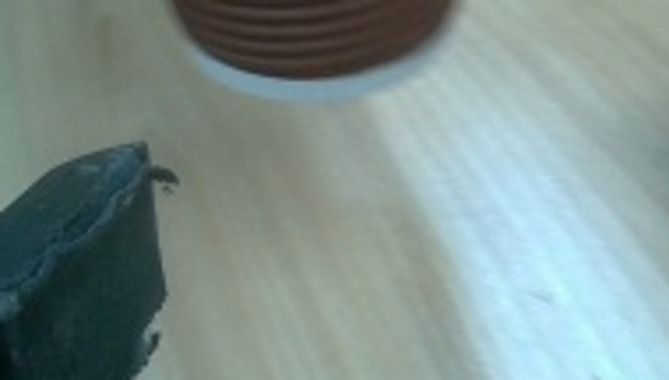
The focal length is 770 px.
Query: How far does the point at 68,304 lie from the point of view of this shot?
Result: Estimated at 72 mm.
Query: camera to the point at 575,149 distance pls
Result: Roughly 219 mm.
Query: How far into the scene is the point at 540,163, counting from the camera?
Result: 218 mm.
Query: Verify: the point at 360,146 has smaller depth from the camera than the point at 417,311. True or false?
Result: false
Query: Quick one: depth of the point at 667,156?
Result: 214 mm.
Query: Is the point at 170,153 out past 100 mm from the camera? True or false?
Result: true
Query: Checking: how far is the point at 667,156 from the point at 417,311?
Result: Looks like 86 mm.
